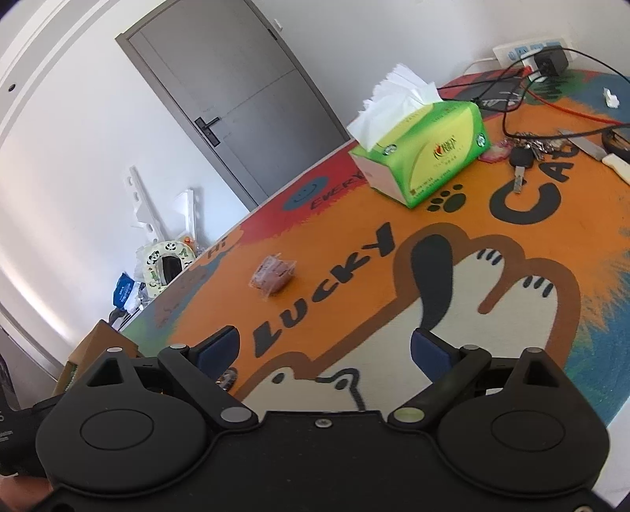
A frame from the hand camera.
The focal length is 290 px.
**Question:** the camera and the spot at (306,141) more than 1 m apart?
**Answer:** yes

**Question:** the camera and the spot at (435,105) more than 0.1 m apart?
**Answer:** yes

**Question:** the camera and the spot at (107,179) more than 1 m apart?
**Answer:** yes

**Question:** the camera and the spot at (138,284) more than 1 m apart?
**Answer:** yes

**Question:** the camera and the spot at (103,401) more than 0.098 m apart?
**Answer:** no

**Question:** the camera and the spot at (250,224) more than 1 m apart?
**Answer:** no

